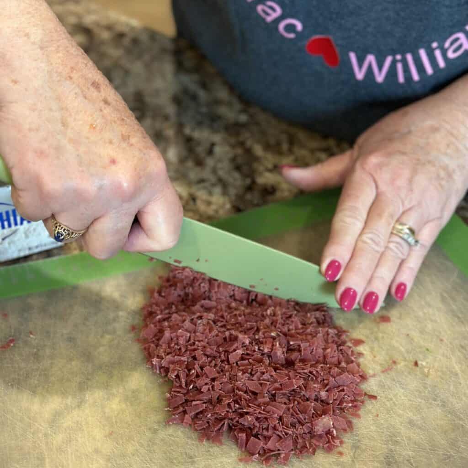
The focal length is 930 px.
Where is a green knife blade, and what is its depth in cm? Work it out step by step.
Location: (247, 264)
Edges: (145, 253), (333, 292)
Span in pixels = √((333 − 145)² + (292 − 253)²) = 192 px
Physical span ≈ 13.5 cm
Distance = focal length × physical span ÷ span in pixels = 930 × 13.5 ÷ 192 = 65.4 cm
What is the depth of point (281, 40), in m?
0.751
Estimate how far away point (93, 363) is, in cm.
64.3
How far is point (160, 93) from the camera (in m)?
0.868
